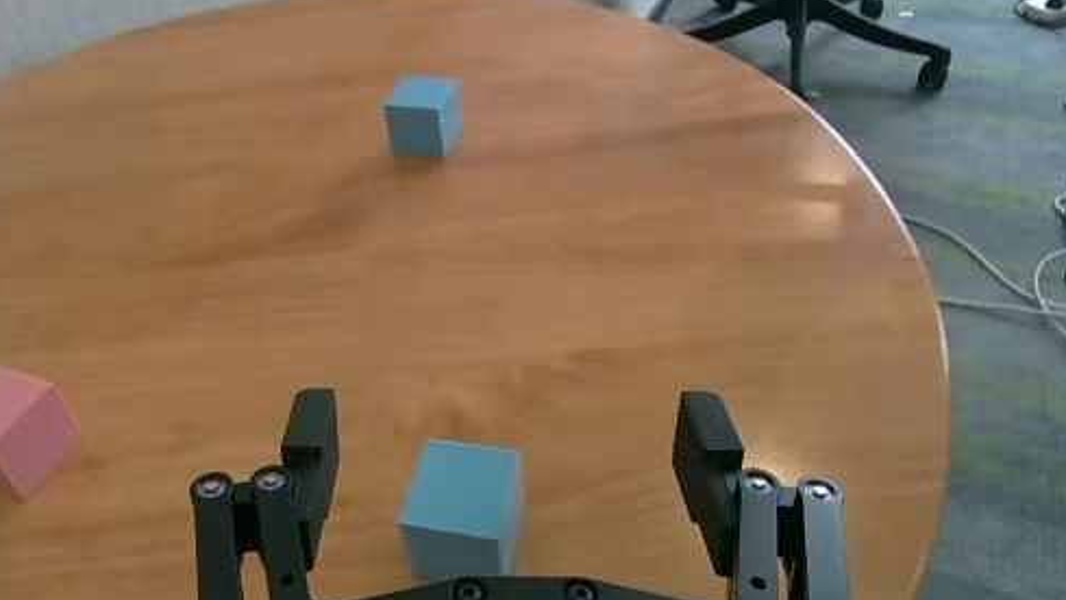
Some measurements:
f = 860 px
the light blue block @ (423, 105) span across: 3.9 centimeters
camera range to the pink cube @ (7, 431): 29.0 centimeters
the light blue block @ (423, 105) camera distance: 43.3 centimeters
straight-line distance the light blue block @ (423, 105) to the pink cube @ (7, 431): 23.6 centimeters
